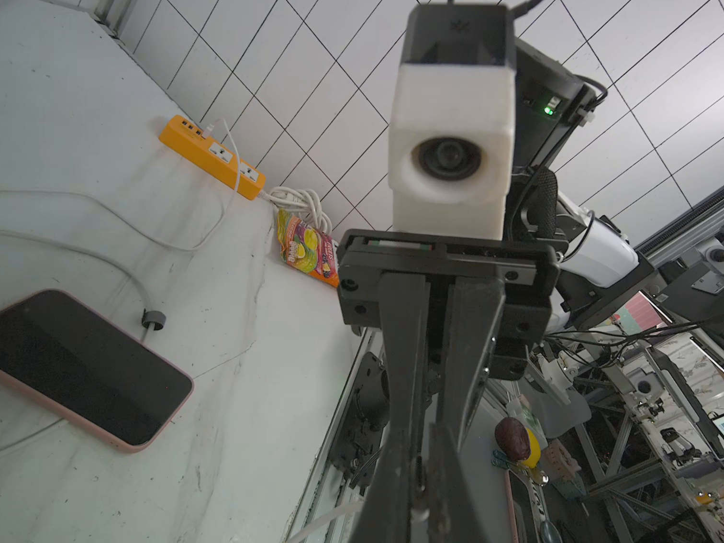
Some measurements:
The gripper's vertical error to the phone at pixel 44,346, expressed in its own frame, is 9.3 centimeters down.
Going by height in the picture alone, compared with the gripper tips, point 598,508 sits lower.
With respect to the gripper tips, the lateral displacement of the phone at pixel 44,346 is 29.9 centimeters left.
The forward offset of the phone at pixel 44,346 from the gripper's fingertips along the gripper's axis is 14.3 centimeters.
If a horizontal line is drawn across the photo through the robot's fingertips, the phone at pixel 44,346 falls above it.
